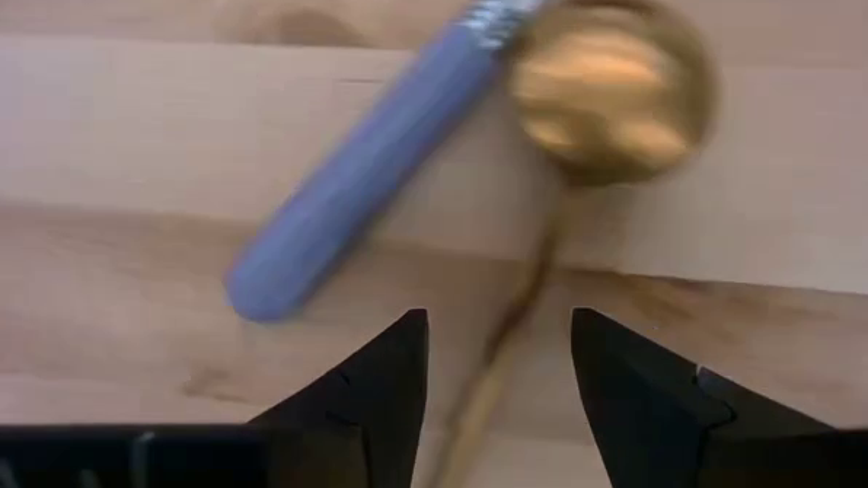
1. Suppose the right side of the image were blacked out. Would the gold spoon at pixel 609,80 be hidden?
Yes.
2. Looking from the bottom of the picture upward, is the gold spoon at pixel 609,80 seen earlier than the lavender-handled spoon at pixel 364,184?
No.
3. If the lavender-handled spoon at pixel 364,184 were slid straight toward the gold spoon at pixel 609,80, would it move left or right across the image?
Right.
